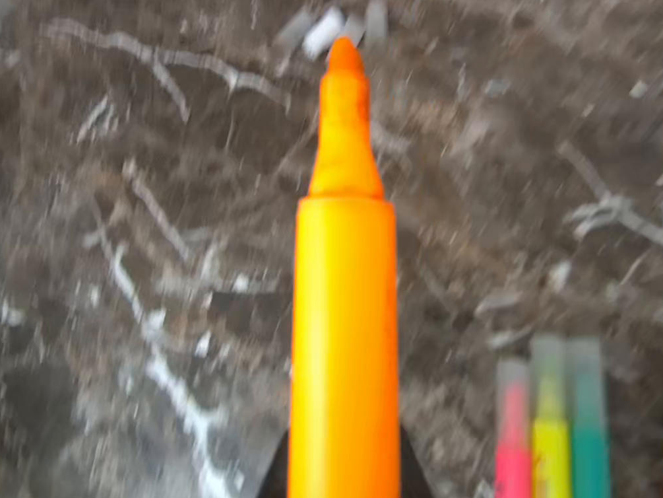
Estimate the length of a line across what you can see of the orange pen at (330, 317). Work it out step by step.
Physical span ≈ 1.5 cm
Edges: (293, 317), (397, 317)
Span in the image = 397 - 293 = 104 px
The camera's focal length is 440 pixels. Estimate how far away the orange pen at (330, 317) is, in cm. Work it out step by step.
Distance from the camera = focal length * physical span / span in the image = 440 * 1.5 / 104 = 6.3 cm
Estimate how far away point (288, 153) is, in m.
0.308
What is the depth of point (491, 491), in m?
0.203
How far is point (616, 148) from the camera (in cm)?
25.4
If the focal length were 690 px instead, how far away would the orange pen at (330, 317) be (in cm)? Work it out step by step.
Distance from the camera = focal length * physical span / span in the image = 690 * 1.5 / 104 = 10.0 cm
